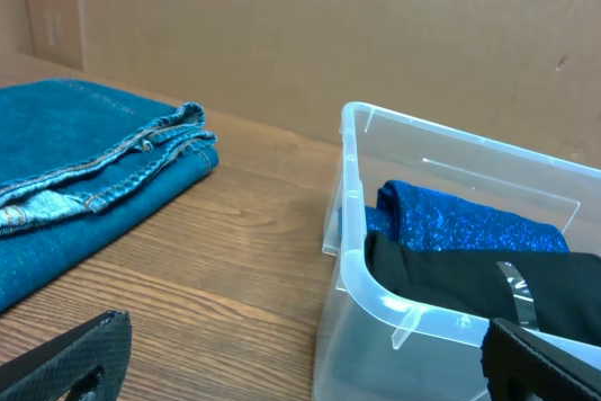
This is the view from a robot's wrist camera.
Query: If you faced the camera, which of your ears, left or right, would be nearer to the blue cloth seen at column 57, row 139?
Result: Right.
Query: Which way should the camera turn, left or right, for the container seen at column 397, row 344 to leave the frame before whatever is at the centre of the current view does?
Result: Left.
